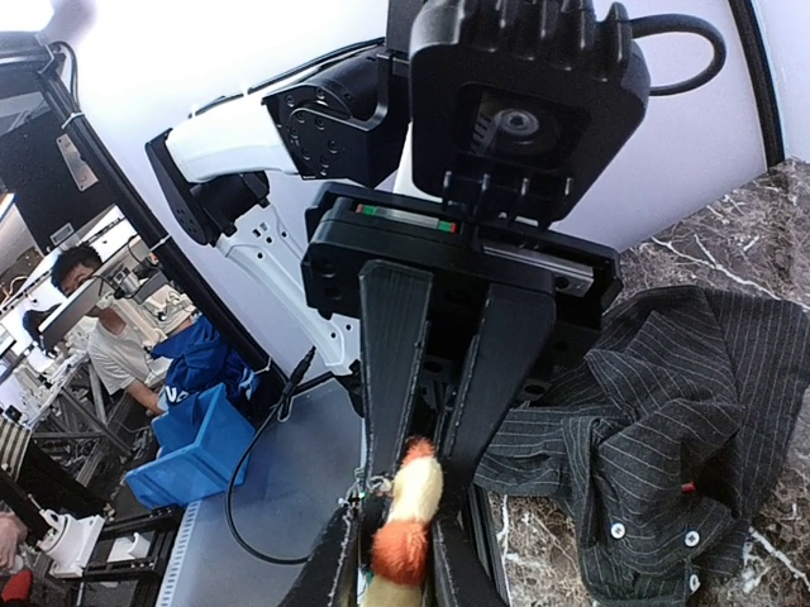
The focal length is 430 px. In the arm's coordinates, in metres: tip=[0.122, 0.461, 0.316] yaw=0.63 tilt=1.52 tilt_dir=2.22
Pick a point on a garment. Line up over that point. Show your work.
Garment: at (690, 386)
Spot straight below the gripper: (395, 524)
Gap right in the image ≈ 0.167 m
Gap up in the image ≈ 0.175 m
Image right, in the arm's axes = (cos(yaw), sin(yaw)) = (cos(0.63), sin(0.63)) = (0.808, 0.589)
Image up, in the arm's axes = (-sin(yaw), cos(yaw)) = (-0.589, 0.808)
Move = gap right × image right + gap up × image up = 0.167 × (0.808, 0.589) + 0.175 × (-0.589, 0.808) = (0.032, 0.240) m
New position = tip + move = (0.122, 0.461) + (0.032, 0.240) = (0.154, 0.701) m
Length of the move = √(0.032² + 0.240²) = 0.242 m
Lined up before the move (within 0.02 m)? 0.242 ≥ 0.02, so no
